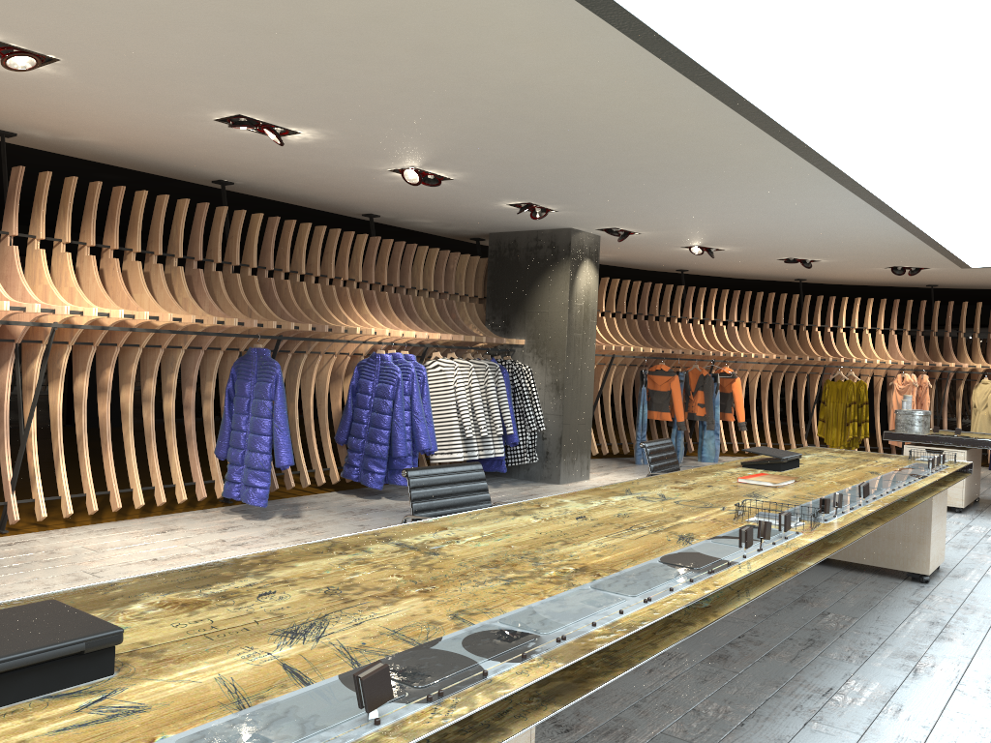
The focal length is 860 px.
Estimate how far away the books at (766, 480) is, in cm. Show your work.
Opposite edges: (737, 478), (794, 480)
Physical size ≈ 30.4 cm
Apparent size = √((794 - 737)² + (480 - 478)²) = 57 px
Distance from the camera = focal length × physical size / apparent size = 860 × 30.4 / 57 = 458.7 cm
